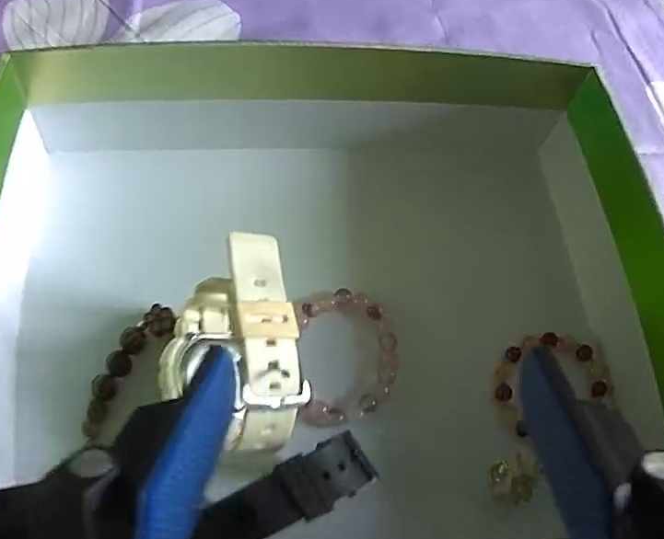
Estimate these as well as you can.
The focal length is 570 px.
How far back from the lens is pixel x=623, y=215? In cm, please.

It's roughly 23.3 centimetres from the lens.

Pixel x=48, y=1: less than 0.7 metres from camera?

yep

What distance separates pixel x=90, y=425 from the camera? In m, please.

It's about 0.211 metres away.

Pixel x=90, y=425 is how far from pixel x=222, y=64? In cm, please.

I'd say 16.0 centimetres.

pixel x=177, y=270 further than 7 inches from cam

yep

